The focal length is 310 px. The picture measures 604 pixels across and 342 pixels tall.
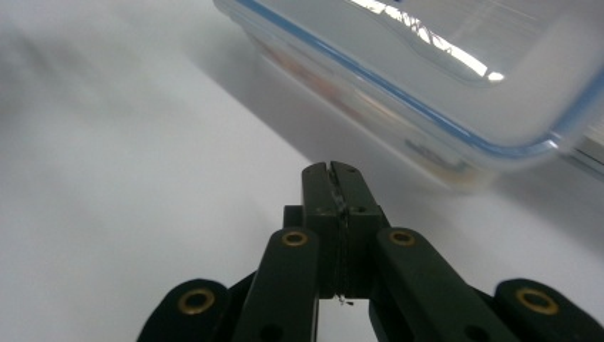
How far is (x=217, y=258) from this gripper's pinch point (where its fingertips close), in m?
0.081

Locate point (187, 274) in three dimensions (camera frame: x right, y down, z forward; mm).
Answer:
(-58, 53, 157)

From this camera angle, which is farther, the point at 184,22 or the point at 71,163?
the point at 184,22

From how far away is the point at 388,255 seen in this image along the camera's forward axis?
6.5 cm

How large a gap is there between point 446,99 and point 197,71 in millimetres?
171

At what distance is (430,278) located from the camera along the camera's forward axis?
0.189ft

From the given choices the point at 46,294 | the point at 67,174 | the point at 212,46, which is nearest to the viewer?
the point at 46,294

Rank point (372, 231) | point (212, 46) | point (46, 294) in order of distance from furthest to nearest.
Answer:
point (212, 46) > point (46, 294) > point (372, 231)

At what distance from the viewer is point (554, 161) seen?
0.173 m

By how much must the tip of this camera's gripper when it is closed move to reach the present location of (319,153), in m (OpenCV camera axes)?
(0.002, -0.017, 0.074)

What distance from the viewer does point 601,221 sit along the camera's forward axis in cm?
15.6

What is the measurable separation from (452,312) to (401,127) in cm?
15.5

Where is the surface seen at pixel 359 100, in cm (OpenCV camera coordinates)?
(3.8, -4.6, 20.2)

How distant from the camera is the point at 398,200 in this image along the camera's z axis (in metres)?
0.170

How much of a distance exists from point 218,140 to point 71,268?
0.104m

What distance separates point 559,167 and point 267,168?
16.5 centimetres

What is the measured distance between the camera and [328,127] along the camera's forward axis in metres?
0.195

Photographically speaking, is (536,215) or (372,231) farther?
(536,215)

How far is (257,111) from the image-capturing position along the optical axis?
20.4 centimetres

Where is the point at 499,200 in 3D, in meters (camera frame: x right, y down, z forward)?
(0.106, 0.016, 0.165)

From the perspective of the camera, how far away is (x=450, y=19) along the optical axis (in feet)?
0.720

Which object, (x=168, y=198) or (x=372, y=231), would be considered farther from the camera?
(x=168, y=198)

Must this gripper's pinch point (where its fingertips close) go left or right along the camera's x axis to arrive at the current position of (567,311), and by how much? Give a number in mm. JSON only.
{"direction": "right", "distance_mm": 37}

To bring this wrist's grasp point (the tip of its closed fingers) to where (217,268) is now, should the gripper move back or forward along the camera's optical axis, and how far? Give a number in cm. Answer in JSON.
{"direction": "forward", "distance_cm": 4.6}

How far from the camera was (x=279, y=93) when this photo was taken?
8.27 inches

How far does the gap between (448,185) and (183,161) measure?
15.5 centimetres

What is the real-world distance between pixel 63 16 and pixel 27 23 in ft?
0.095
